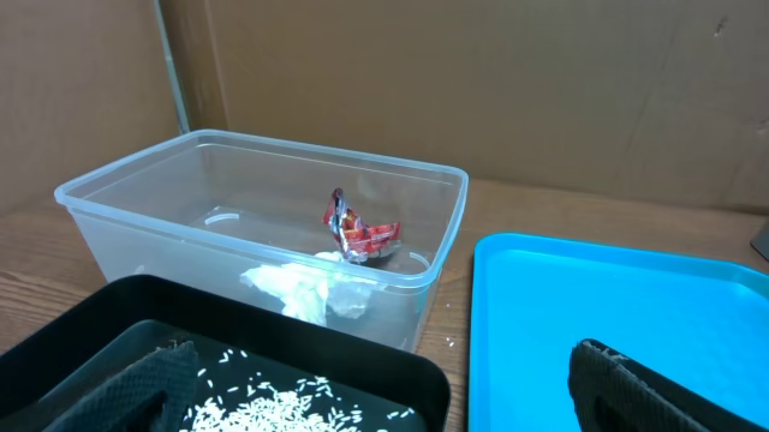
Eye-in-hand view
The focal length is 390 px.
Looking down the gripper's axis, the fingertips are behind the red wrapper by 9.1 inches.
Compared with the fingertips, the red wrapper sits off to the side by 0.6 inches left.
